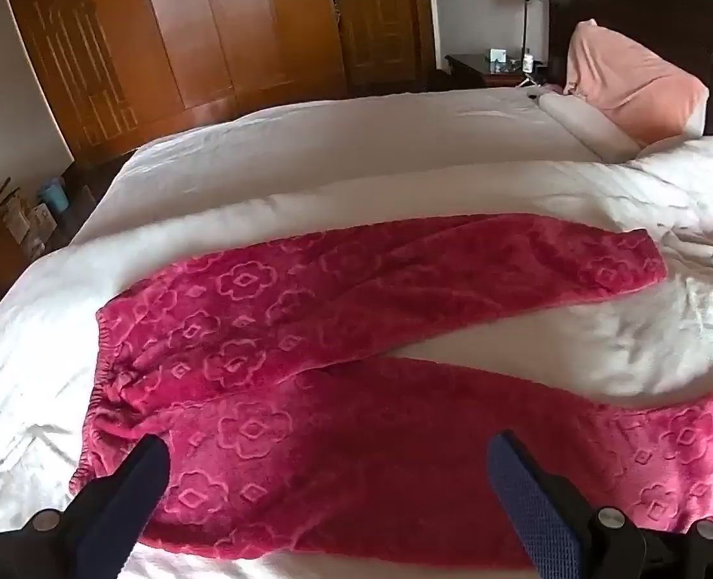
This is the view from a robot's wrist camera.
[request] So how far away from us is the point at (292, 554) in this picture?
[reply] 347 millimetres
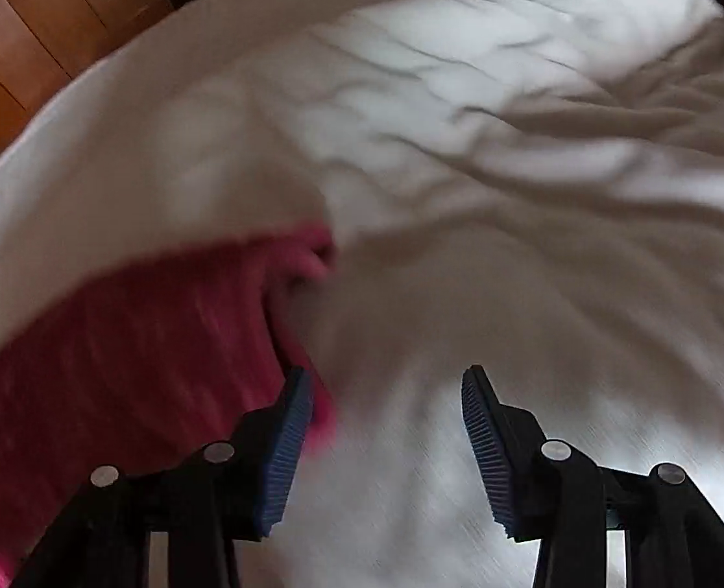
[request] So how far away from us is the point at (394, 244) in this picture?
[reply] 250 millimetres
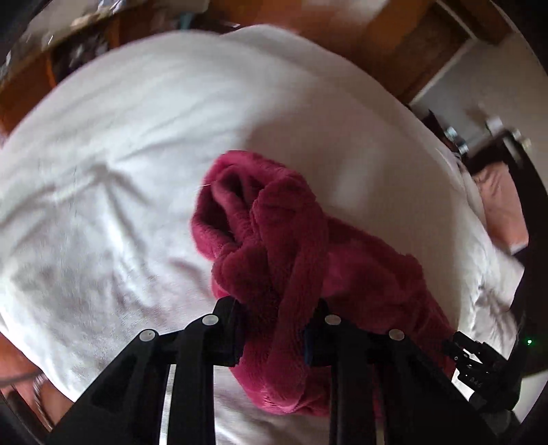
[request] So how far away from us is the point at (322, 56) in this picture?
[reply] 888 millimetres
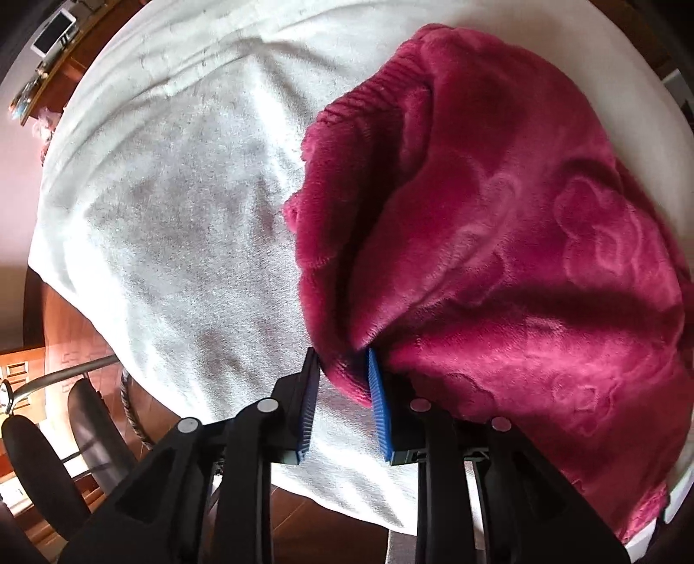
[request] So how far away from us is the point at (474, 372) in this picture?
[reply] 116 millimetres
